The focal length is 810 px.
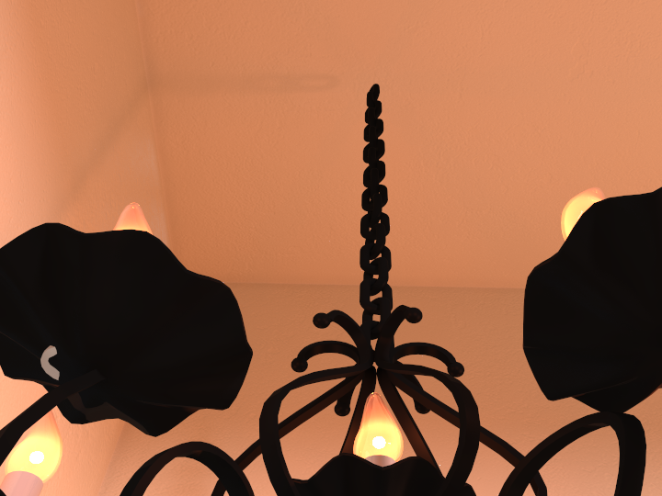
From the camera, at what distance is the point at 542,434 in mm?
1175

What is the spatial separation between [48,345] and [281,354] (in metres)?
0.97

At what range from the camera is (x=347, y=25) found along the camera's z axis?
127 centimetres

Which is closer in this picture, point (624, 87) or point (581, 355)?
point (581, 355)

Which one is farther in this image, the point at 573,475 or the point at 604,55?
the point at 604,55

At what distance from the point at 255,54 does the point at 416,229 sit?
0.41m

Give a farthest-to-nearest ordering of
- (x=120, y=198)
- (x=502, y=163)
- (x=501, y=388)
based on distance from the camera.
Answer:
(x=502, y=163), (x=501, y=388), (x=120, y=198)

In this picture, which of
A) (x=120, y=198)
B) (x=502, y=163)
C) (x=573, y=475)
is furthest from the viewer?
(x=502, y=163)

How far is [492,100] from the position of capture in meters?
1.32

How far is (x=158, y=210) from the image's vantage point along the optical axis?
1404 mm

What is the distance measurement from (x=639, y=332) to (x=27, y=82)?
2.31 feet

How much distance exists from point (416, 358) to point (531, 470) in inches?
36.7

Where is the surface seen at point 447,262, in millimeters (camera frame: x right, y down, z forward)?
(215, 26, 1496)

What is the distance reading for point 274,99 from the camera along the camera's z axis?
52.5 inches

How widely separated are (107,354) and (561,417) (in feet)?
3.18

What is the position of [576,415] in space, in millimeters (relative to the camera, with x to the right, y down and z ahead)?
(375, 255, 1212)

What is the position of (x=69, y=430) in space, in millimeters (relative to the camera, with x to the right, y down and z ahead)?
(-312, 218, 974)

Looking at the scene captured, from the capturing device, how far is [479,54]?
1.28 meters

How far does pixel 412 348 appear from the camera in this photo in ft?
2.25

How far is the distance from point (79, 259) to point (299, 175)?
1039mm

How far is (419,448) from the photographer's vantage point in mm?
636

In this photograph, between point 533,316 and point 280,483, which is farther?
point 280,483

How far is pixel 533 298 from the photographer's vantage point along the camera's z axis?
1.21 ft
